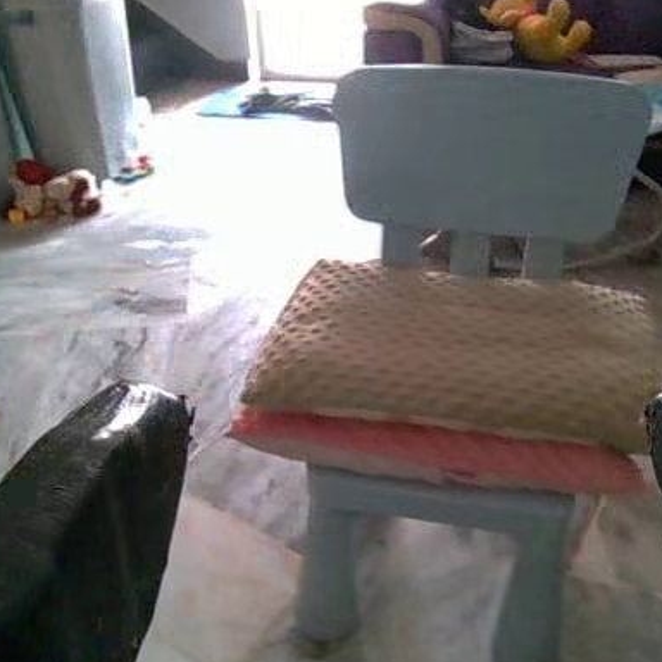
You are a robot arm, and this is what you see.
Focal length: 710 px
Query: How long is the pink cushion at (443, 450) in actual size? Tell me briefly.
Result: 16.8 inches.
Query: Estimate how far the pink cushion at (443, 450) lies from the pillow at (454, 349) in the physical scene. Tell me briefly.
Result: That's roughly 4.4 inches.
